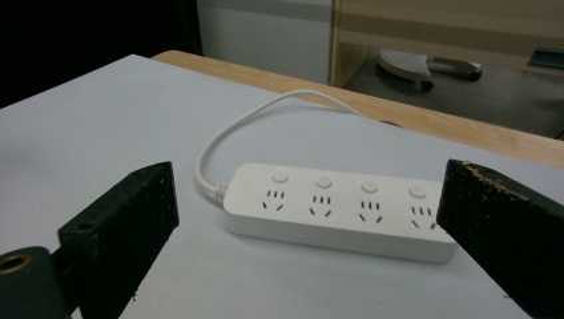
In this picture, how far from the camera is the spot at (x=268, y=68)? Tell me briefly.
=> Estimated at 1.745 m.
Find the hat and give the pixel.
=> This photo doesn't show any hat.
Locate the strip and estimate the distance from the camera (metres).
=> (x=337, y=210), 0.250 m
